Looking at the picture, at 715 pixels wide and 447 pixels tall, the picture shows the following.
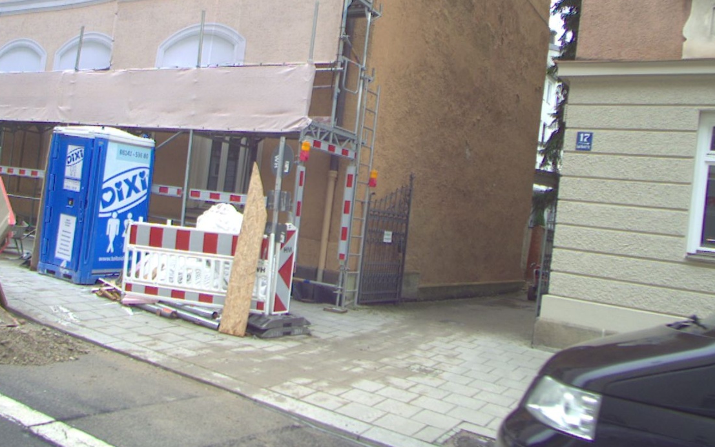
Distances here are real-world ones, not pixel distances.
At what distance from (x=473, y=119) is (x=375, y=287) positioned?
540 cm

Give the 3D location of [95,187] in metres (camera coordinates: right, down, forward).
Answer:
(-3.85, -0.51, 9.04)

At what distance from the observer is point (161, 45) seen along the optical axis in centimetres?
1116

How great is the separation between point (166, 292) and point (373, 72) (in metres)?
5.04

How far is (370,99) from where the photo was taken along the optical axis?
423 inches

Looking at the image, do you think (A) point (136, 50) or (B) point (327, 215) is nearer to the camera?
(B) point (327, 215)

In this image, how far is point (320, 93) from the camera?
11079 mm

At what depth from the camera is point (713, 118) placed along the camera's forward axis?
848 cm

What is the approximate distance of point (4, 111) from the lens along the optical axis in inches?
483

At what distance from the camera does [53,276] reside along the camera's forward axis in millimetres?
9384

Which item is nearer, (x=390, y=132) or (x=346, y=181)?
(x=346, y=181)

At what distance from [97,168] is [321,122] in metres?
3.37

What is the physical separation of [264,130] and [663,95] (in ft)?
17.4

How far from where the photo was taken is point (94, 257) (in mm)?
9148

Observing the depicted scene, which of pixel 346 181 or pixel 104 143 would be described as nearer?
pixel 104 143

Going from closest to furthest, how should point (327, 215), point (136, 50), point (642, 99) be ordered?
point (642, 99)
point (327, 215)
point (136, 50)

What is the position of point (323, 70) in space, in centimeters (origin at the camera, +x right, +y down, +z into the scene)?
(-62, -258, 1109)

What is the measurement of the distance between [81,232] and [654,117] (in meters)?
8.07

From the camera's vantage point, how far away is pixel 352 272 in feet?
35.2

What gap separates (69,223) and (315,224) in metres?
3.98

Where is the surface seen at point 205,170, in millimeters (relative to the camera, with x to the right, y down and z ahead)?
(-3064, -1018, 12572)

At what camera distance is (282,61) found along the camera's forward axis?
9.84m

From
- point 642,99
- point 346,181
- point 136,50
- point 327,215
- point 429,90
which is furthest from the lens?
point 429,90
